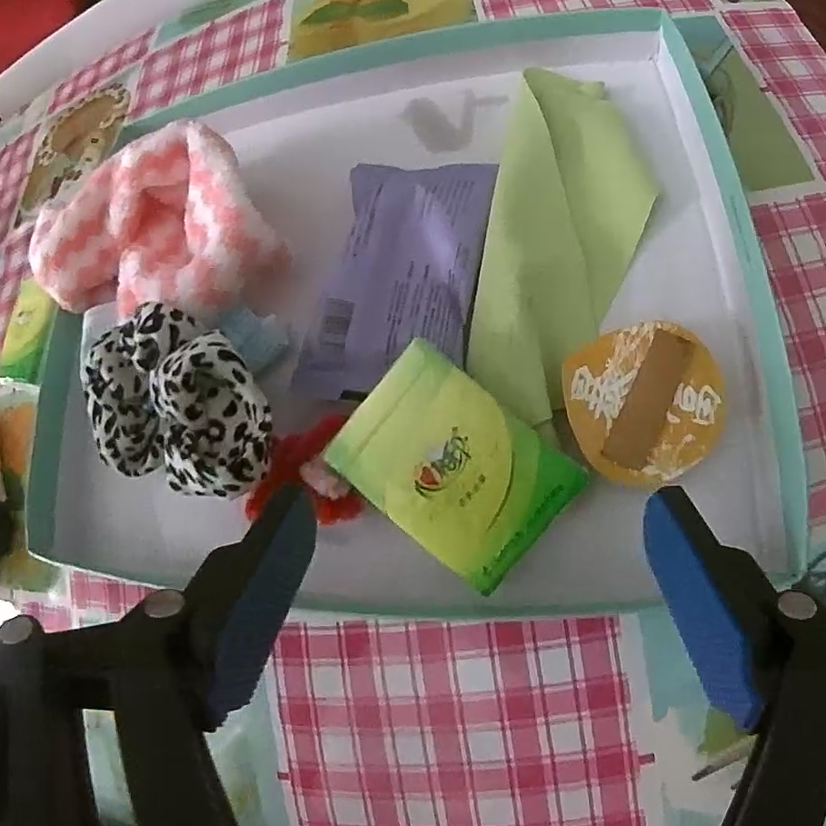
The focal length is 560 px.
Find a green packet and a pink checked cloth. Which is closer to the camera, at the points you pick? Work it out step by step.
Green packet: pixel (431, 450), depth ≈ 15.2 cm
Pink checked cloth: pixel (164, 224), depth ≈ 21.6 cm
Compare the depths: 15.2 < 21.6
Closer to the camera: green packet
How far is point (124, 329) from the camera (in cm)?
16.7
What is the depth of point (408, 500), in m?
0.152
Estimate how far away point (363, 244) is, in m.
0.192
